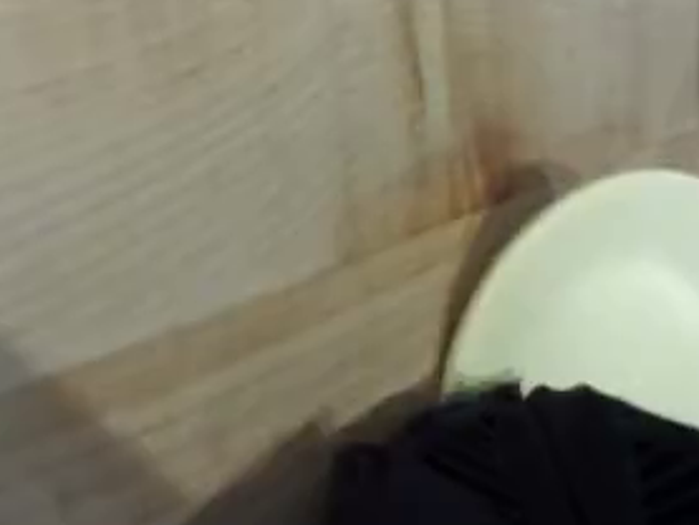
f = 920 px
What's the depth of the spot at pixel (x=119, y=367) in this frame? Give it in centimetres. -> about 12.3 cm
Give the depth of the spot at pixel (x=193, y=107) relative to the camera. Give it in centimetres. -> about 13.2 cm
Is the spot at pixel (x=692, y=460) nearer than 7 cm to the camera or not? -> no
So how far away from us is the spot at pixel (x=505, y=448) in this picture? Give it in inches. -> about 6.4 in
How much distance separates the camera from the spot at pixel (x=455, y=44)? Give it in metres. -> about 0.192 m
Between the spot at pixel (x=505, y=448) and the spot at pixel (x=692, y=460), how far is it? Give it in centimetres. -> about 3.1 cm
